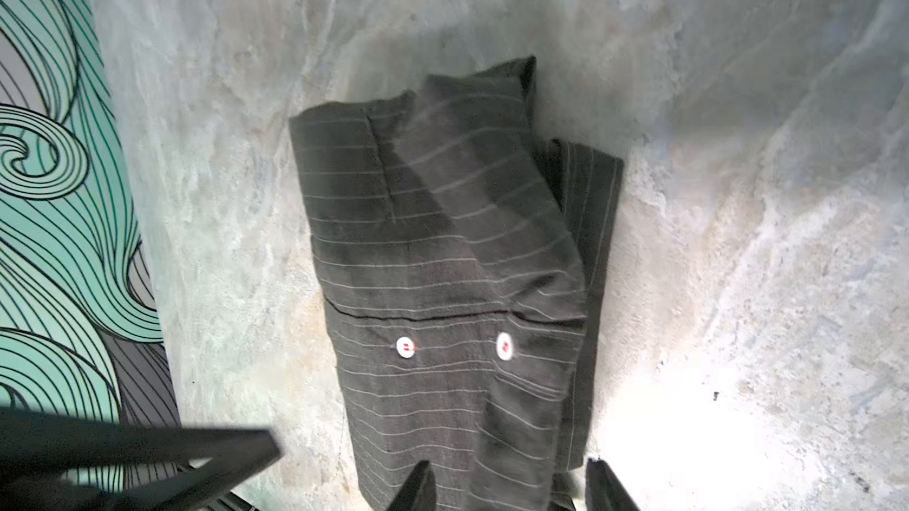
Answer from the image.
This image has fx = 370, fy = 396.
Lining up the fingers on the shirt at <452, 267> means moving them 2.5 cm to the left and 0.7 cm up.
